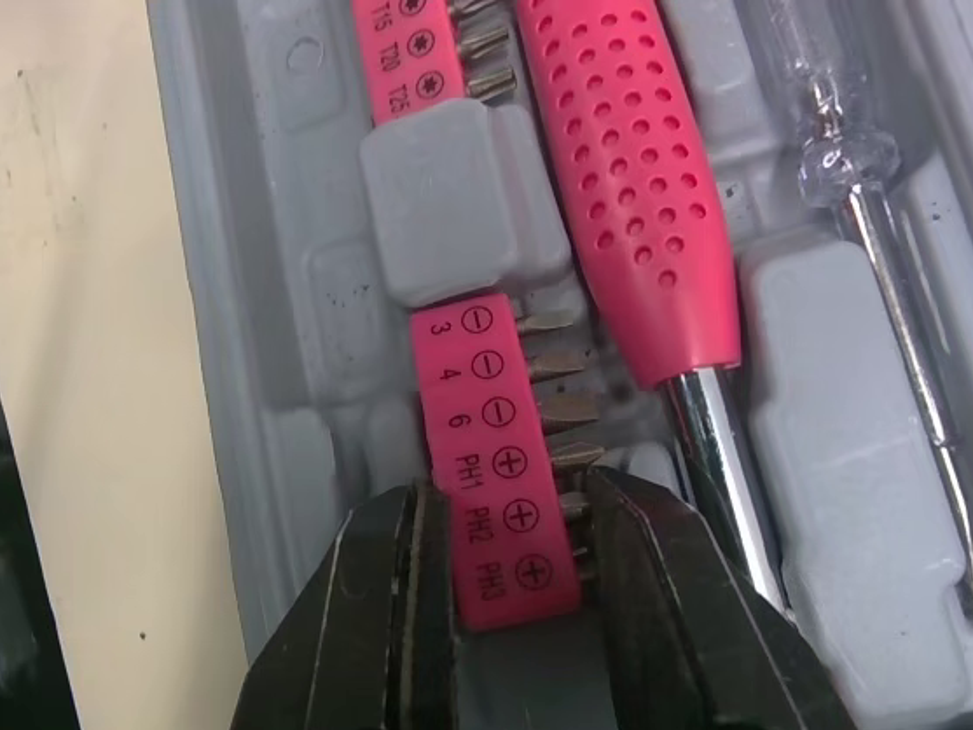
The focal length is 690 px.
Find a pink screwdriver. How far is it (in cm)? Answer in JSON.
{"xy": [641, 205], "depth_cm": 9.8}
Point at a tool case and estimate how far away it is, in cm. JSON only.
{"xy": [299, 196], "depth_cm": 12.2}
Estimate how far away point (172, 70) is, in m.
0.12
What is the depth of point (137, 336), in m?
0.12
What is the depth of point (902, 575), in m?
0.08
